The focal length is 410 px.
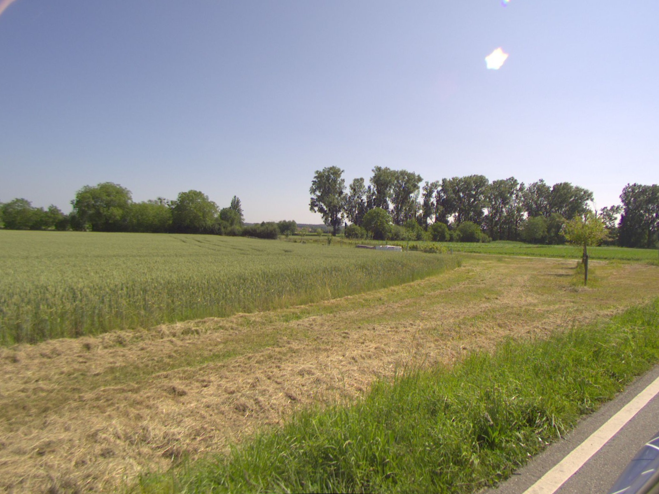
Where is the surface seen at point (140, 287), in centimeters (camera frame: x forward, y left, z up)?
(938, 432, -90)

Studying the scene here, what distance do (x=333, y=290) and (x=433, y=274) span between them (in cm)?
917

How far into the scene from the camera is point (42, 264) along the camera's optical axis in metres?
14.8

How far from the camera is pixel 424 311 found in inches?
444

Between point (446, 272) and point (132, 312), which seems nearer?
point (132, 312)

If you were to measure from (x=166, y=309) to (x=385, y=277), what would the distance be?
9.62 m

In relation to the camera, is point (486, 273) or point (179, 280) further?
point (486, 273)

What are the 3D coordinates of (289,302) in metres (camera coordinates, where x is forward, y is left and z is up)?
(11.27, 1.09, -1.47)

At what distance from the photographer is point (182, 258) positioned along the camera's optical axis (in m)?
19.8

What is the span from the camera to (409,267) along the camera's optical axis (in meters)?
19.3

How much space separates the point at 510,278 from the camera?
21.2 metres

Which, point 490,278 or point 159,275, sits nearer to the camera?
point 159,275

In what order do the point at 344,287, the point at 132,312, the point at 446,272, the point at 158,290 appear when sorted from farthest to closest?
the point at 446,272, the point at 344,287, the point at 158,290, the point at 132,312

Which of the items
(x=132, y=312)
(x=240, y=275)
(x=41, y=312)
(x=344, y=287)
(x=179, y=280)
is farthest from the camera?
(x=344, y=287)

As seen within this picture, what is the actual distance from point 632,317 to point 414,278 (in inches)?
447

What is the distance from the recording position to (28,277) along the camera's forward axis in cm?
992

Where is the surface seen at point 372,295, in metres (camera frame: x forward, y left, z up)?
(13.79, -1.47, -1.56)

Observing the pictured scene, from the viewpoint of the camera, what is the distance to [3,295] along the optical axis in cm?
756

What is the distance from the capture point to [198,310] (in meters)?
9.37

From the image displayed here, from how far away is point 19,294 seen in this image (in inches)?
305

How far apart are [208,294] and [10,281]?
416cm

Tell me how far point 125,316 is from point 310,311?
4.37m

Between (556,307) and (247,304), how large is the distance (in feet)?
30.7
